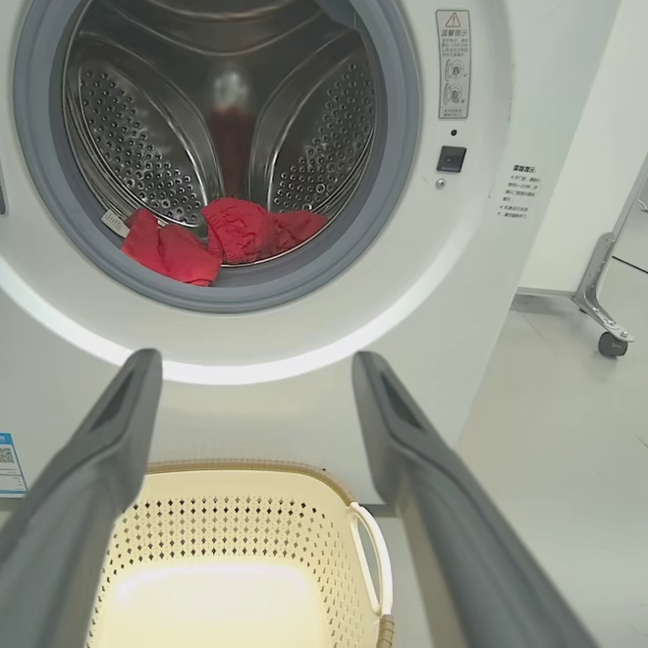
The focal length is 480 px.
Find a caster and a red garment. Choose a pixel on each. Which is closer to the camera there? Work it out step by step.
Caster: pixel (612, 347), depth ≈ 103.3 cm
Red garment: pixel (167, 248), depth ≈ 46.7 cm
Comparison: 46.7 < 103.3
Closer: red garment
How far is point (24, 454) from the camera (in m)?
0.538
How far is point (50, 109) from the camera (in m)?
0.381
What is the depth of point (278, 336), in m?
0.471
